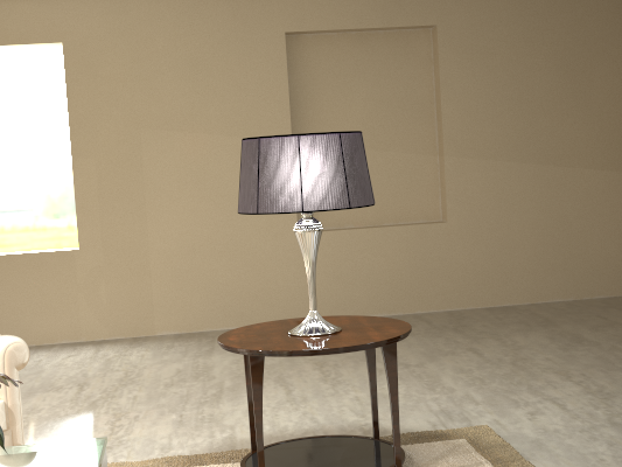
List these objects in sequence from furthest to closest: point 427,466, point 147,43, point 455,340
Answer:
point 147,43, point 455,340, point 427,466

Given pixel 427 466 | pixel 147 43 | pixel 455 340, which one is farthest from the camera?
pixel 147 43

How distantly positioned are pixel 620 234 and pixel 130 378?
3655mm

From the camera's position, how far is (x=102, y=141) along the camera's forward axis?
673cm

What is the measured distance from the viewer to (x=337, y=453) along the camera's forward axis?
3.67 meters

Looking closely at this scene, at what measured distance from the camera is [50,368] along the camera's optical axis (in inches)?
234

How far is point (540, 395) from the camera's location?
180 inches

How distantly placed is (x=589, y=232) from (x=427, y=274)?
1.19 meters

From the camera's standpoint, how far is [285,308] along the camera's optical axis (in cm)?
696

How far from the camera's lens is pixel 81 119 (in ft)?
22.0

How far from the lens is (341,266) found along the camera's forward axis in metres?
6.99

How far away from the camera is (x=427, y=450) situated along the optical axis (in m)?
3.78

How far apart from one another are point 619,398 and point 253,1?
12.1 feet

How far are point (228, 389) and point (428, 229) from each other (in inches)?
95.9

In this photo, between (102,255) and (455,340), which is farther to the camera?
(102,255)

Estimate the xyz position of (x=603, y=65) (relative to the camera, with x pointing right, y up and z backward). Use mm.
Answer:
(2028, 1159, -7131)

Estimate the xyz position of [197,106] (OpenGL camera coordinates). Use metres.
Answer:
(-0.74, 0.83, -6.80)

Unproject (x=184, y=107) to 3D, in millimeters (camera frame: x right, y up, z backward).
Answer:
(-826, 823, -6788)

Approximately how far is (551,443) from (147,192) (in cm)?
371

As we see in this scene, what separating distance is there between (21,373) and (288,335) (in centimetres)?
283

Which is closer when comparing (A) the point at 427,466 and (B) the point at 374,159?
(A) the point at 427,466

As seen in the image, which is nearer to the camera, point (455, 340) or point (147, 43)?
point (455, 340)

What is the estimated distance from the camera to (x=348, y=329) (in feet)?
11.8
